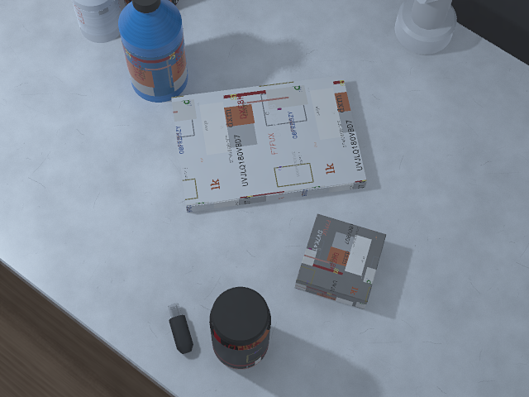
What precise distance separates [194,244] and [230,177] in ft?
0.28

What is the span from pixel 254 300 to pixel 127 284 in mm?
185

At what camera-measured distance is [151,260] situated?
969mm

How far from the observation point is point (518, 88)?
1.07 m

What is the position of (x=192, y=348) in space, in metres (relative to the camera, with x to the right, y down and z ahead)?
(-0.076, 0.159, 0.923)

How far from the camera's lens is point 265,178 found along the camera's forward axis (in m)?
0.99

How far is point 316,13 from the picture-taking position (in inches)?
43.46

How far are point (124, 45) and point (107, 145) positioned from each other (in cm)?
12.6

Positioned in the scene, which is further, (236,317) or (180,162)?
(180,162)

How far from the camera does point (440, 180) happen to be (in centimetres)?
101.6

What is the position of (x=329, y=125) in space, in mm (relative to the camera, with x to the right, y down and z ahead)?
(76, -86, 1022)

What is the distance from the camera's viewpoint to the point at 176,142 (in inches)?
40.46

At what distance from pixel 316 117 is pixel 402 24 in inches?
6.32

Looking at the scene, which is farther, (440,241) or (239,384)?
(440,241)

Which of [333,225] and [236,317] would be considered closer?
[236,317]

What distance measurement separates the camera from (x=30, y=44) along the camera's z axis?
1.08 metres

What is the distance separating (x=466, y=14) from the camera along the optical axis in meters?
1.36
